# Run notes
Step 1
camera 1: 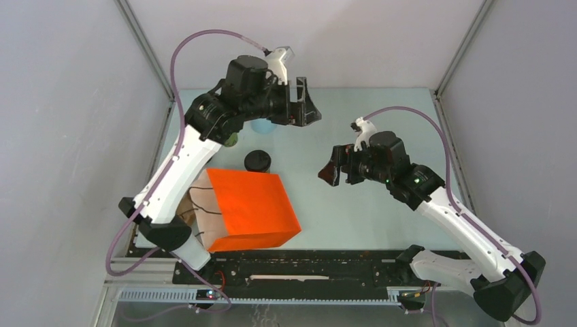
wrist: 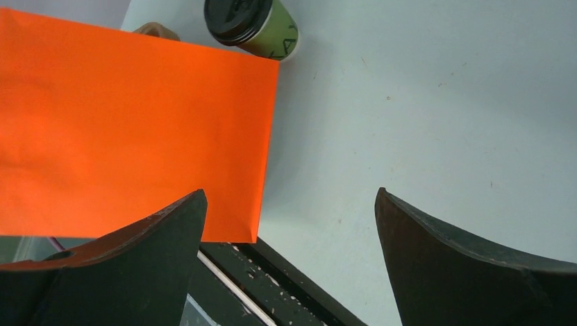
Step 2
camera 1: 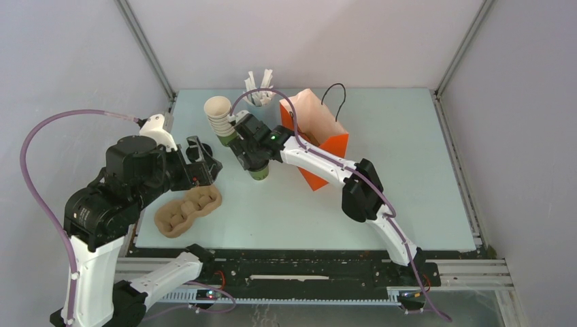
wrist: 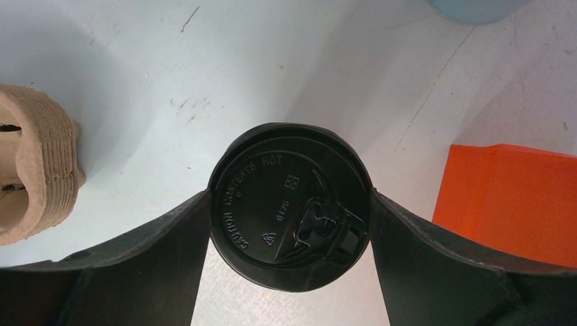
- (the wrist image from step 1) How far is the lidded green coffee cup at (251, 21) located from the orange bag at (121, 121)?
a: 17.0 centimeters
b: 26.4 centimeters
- a: 17.0 centimeters
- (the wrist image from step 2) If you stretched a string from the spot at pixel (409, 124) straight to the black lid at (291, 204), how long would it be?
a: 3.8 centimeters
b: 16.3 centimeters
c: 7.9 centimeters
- b: 16.3 centimeters
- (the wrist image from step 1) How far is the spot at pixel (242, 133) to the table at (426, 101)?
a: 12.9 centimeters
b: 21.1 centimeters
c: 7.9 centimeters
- b: 21.1 centimeters
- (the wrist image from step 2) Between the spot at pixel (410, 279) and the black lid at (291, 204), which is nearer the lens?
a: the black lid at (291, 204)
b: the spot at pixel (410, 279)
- b: the spot at pixel (410, 279)
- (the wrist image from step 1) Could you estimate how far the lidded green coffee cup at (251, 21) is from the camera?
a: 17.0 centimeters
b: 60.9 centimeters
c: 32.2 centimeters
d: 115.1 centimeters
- c: 32.2 centimeters
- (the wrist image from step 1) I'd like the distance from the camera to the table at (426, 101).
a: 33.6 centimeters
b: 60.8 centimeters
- a: 33.6 centimeters
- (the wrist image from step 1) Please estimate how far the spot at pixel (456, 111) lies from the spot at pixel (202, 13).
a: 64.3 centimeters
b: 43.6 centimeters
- b: 43.6 centimeters
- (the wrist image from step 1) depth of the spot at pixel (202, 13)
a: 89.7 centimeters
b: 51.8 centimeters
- b: 51.8 centimeters
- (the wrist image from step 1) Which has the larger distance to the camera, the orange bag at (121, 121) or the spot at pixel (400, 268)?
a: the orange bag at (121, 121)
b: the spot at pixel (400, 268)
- a: the orange bag at (121, 121)
